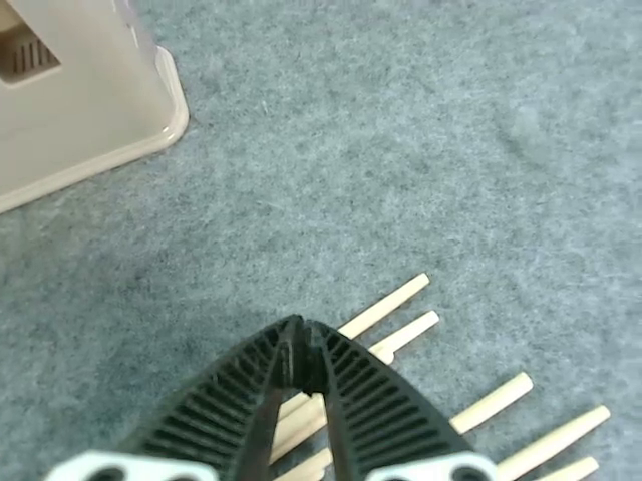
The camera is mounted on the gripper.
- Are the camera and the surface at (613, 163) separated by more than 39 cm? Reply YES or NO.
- NO
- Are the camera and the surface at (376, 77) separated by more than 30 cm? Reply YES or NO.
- NO
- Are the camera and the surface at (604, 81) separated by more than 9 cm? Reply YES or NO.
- YES
